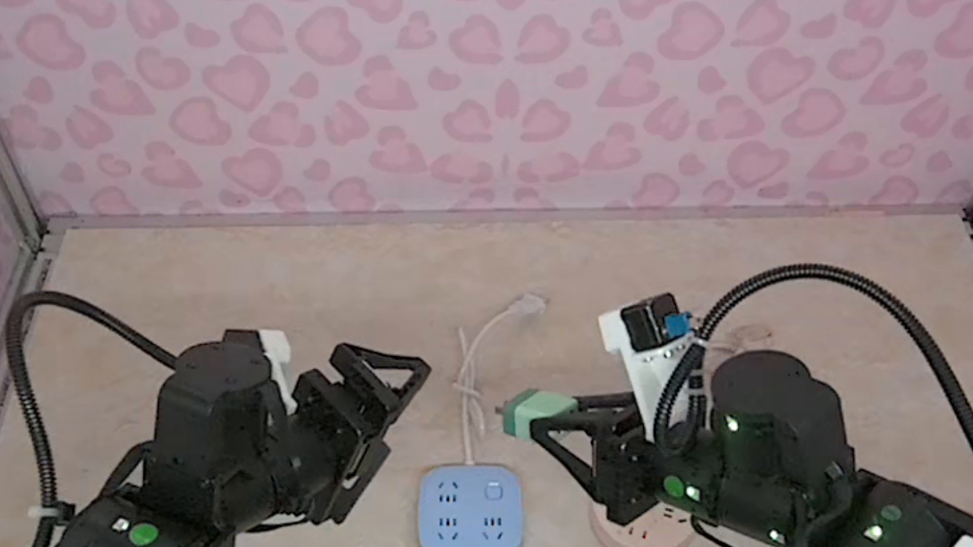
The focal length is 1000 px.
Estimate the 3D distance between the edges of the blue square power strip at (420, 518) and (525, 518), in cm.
10.0
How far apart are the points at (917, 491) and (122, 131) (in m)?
0.938
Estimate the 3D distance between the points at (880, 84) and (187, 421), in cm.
89.2
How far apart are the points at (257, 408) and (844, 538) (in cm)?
34.7
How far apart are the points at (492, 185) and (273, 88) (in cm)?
29.0
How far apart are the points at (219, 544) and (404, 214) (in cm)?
74.1
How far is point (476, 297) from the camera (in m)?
1.150
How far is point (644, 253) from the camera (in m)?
1.205
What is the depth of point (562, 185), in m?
1.234
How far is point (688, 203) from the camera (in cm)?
125.7
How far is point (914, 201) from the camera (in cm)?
126.0
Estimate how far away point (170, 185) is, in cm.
122.7
